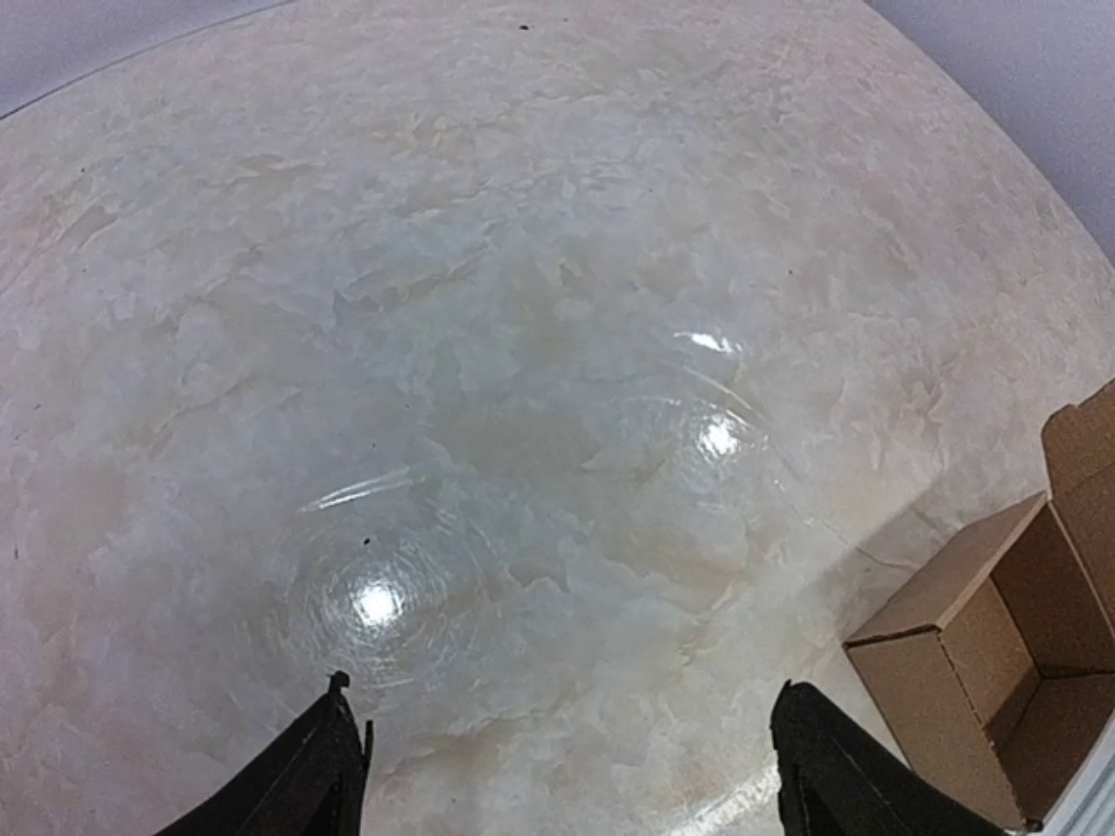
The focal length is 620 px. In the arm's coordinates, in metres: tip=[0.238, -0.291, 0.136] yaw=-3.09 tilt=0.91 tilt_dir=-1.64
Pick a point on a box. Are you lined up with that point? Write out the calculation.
Box: pixel (985, 662)
Spot straight below the gripper: (512, 708)
Gap right in the image: about 0.229 m
Gap up in the image: about -0.005 m (measured parallel to the ground, though from here the point appears above the landing spot)
Image right, in the arm's axes = (cos(yaw), sin(yaw)) = (cos(-3.09), sin(-3.09)) = (-0.999, -0.052)
Image up, in the arm's axes = (-sin(yaw), cos(yaw)) = (0.052, -0.999)
Move = gap right * image right + gap up * image up = 0.229 * (-0.999, -0.052) + (-0.005) * (0.052, -0.999) = (-0.229, -0.007) m
Goal = tip + move = (0.238, -0.291) + (-0.229, -0.007) = (0.009, -0.298) m
Length of the move = sqrt((-0.229)^2 + (-0.007)^2) = 0.229 m
Lined up (within 0.02 m)? 0.229 >= 0.02, so no
